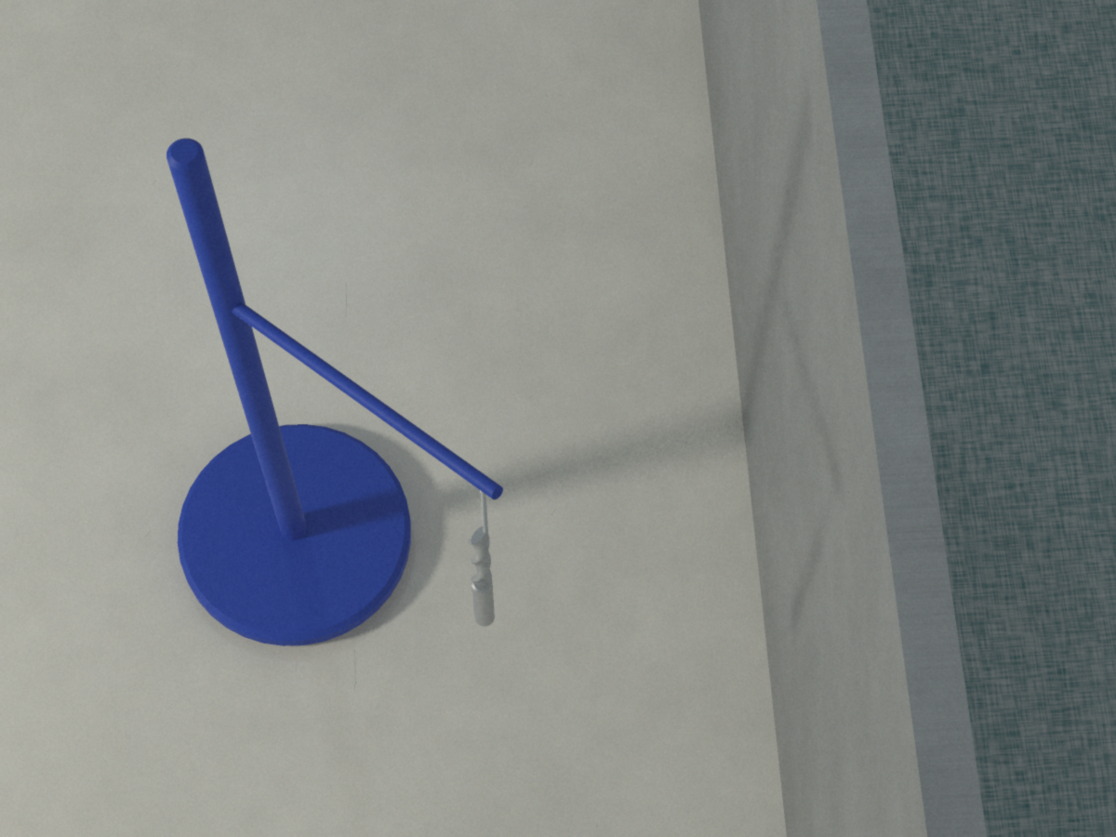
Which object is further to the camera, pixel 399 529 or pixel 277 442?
pixel 399 529

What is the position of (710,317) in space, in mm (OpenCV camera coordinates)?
(87, -57, 1225)

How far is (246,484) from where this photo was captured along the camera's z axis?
3.825 ft

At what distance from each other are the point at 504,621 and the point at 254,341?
0.879ft

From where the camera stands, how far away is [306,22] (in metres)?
1.30

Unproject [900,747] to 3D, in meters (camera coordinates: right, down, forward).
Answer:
(0.122, 0.117, 0.769)

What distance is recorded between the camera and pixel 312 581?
1.14 m

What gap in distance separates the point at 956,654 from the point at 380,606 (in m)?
0.46

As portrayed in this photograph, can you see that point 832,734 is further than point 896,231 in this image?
Yes

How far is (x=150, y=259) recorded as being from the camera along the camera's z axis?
1.24 meters

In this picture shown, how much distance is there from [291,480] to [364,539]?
0.08m

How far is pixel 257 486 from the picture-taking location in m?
1.17

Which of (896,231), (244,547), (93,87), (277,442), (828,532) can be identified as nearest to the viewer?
(896,231)

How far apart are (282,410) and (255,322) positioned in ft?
0.99

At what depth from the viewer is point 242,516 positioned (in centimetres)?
115.8

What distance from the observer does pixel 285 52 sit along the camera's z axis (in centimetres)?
129.6

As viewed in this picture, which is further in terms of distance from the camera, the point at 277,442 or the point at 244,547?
the point at 244,547

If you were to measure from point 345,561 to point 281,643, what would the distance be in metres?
0.06

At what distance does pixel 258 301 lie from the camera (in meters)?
1.23

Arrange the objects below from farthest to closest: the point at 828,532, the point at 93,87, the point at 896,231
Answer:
the point at 93,87 → the point at 828,532 → the point at 896,231

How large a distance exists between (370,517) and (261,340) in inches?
5.15

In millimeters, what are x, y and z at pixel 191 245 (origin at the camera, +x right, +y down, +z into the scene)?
(-211, -99, 1241)

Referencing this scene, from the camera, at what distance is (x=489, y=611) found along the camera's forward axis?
3.109ft
